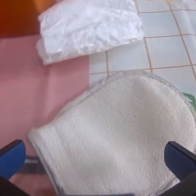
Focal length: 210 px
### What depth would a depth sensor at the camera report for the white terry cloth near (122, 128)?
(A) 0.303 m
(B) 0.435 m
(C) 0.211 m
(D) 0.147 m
(C) 0.211 m

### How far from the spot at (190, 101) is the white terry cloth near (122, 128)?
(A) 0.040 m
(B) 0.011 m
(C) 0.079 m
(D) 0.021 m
(C) 0.079 m

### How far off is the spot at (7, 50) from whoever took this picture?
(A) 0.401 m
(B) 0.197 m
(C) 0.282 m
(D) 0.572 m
(C) 0.282 m

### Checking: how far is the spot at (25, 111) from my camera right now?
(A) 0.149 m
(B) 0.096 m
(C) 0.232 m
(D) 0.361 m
(C) 0.232 m

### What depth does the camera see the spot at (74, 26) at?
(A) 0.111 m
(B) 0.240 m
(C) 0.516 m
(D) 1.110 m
(B) 0.240 m

